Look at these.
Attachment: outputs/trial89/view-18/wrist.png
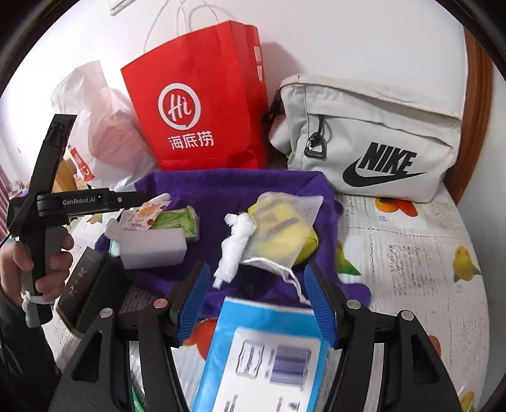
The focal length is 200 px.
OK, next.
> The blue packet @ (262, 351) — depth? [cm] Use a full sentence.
The photo places the blue packet @ (262, 351) at a depth of 11.3 cm.
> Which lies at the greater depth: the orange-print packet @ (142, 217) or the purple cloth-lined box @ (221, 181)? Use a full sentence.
Measured from the camera, the farther of the orange-print packet @ (142, 217) and the purple cloth-lined box @ (221, 181) is the purple cloth-lined box.
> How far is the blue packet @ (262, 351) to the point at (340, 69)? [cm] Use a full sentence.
A string stretched from the blue packet @ (262, 351) to the point at (340, 69) would measure 42.2 cm.
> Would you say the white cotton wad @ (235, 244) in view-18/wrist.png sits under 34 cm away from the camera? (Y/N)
Y
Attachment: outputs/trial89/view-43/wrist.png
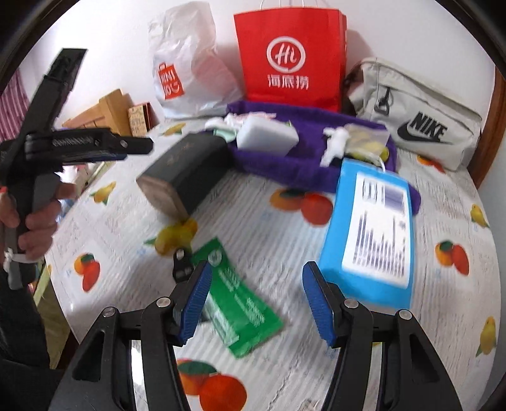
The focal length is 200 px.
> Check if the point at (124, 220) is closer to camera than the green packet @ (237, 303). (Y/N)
N
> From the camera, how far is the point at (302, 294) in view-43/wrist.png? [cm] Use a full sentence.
The point at (302, 294) in view-43/wrist.png is at a depth of 17.5 cm.
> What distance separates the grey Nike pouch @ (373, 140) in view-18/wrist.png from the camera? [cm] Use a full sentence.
From where the picture was taken, the grey Nike pouch @ (373, 140) in view-18/wrist.png is about 21.6 cm away.
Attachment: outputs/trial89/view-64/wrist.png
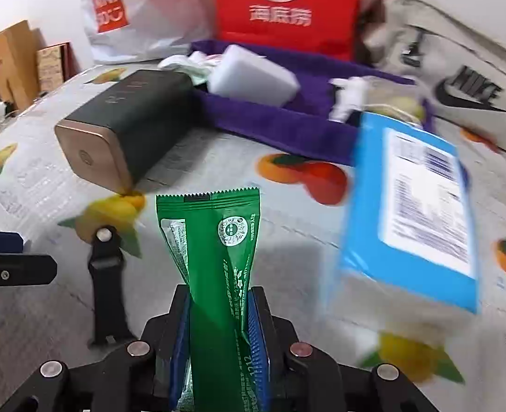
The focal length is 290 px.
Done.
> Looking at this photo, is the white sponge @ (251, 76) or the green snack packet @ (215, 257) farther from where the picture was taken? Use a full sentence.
Of the two, the white sponge @ (251, 76) and the green snack packet @ (215, 257), the farther is the white sponge.
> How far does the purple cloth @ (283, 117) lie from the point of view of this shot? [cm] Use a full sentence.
The camera is separated from the purple cloth @ (283, 117) by 25.2 cm.
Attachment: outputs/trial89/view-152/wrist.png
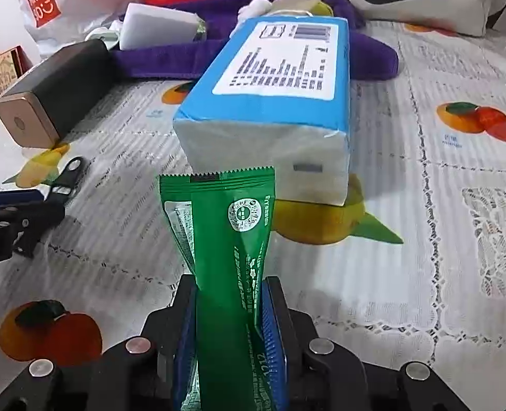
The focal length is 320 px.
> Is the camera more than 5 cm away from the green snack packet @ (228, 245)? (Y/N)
Y
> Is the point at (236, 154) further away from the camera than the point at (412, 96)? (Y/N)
N
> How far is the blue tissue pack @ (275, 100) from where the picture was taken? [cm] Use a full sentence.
From the viewpoint of this photo, the blue tissue pack @ (275, 100) is 14.9 cm away.
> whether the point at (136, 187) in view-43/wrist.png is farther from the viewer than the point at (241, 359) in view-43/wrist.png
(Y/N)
Y
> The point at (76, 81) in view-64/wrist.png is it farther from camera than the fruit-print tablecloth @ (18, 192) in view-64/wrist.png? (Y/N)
Y
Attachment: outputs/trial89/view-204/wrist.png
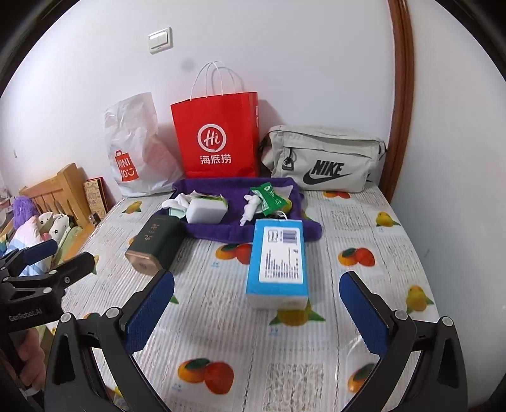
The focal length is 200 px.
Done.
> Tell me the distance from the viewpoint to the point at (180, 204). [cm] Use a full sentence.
The photo places the point at (180, 204) at a depth of 43.3 cm.
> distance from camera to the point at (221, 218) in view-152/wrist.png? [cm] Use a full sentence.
Seen from the camera, the point at (221, 218) in view-152/wrist.png lies at a depth of 13.4 cm.
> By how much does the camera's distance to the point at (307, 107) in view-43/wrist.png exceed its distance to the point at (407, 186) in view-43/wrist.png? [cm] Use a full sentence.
Subtracting the depth of the point at (407, 186) in view-43/wrist.png from that of the point at (307, 107) in view-43/wrist.png gives 19.1 cm.
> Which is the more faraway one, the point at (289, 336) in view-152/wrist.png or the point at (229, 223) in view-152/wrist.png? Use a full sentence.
Of the point at (289, 336) in view-152/wrist.png and the point at (229, 223) in view-152/wrist.png, the camera is farther from the point at (229, 223) in view-152/wrist.png.
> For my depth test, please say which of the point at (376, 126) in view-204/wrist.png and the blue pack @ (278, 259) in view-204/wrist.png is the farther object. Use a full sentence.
Depth comparison of the point at (376, 126) in view-204/wrist.png and the blue pack @ (278, 259) in view-204/wrist.png: the farther is the point at (376, 126) in view-204/wrist.png.
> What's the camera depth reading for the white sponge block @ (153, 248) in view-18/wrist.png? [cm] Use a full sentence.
The range from the camera to the white sponge block @ (153, 248) in view-18/wrist.png is 19.0 cm.
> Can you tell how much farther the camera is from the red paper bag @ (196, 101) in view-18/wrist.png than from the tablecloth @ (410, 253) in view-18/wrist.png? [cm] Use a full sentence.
Relative to the camera, the red paper bag @ (196, 101) in view-18/wrist.png is deeper than the tablecloth @ (410, 253) in view-18/wrist.png by 4.9 cm.
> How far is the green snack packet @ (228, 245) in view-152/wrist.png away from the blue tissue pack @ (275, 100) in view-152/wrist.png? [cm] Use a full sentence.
The distance of the green snack packet @ (228, 245) in view-152/wrist.png from the blue tissue pack @ (275, 100) in view-152/wrist.png is about 7.3 cm.
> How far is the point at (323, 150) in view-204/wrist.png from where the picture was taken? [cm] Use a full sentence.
The distance from the camera to the point at (323, 150) in view-204/wrist.png is 48.4 cm.
